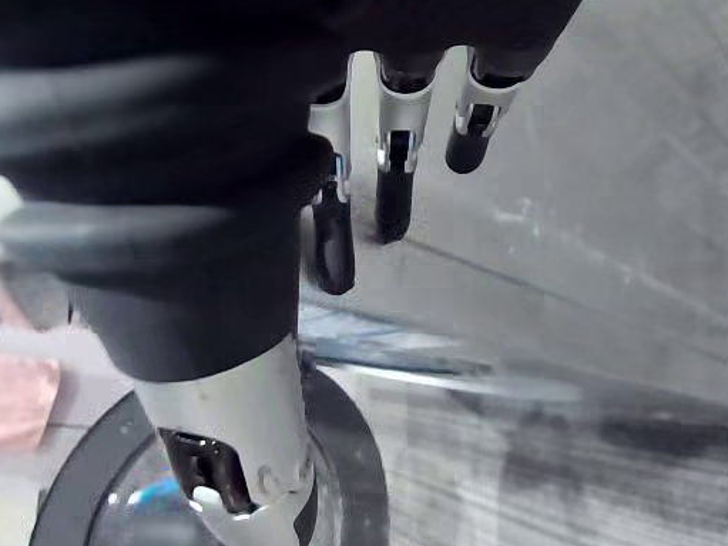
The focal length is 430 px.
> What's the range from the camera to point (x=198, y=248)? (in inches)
2.1 in.
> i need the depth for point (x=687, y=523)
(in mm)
That's 584 mm.
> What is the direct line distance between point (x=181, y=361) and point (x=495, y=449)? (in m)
I'd say 0.850 m.
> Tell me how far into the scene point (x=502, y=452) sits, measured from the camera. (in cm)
79.3 cm, roughly.
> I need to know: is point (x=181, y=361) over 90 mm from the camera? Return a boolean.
false
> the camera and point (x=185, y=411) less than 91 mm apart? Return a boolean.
true
